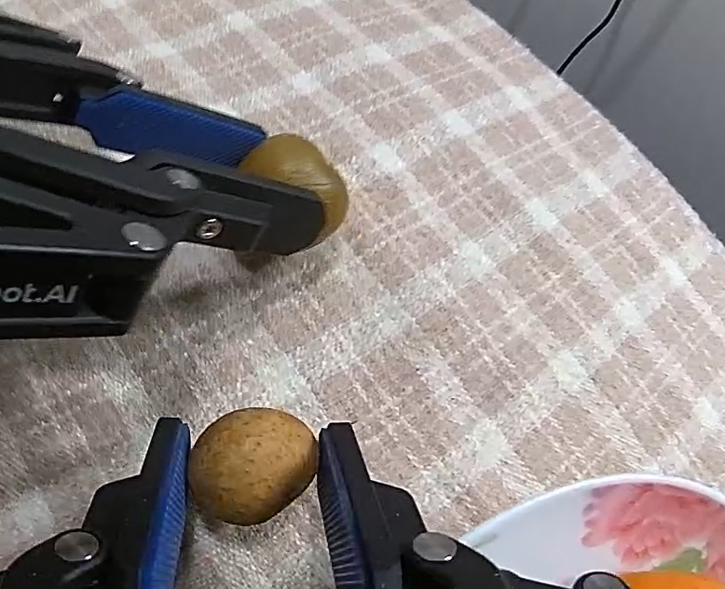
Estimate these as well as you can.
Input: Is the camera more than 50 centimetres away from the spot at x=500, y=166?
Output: No.
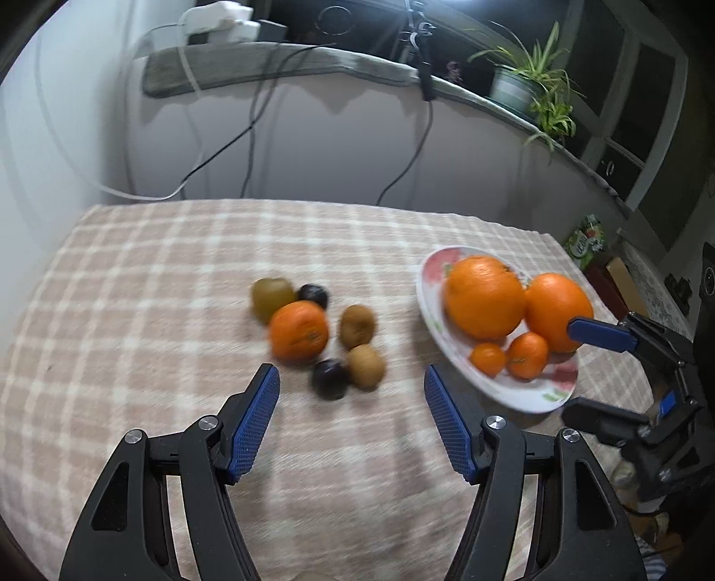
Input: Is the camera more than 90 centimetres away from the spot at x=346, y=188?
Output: No.
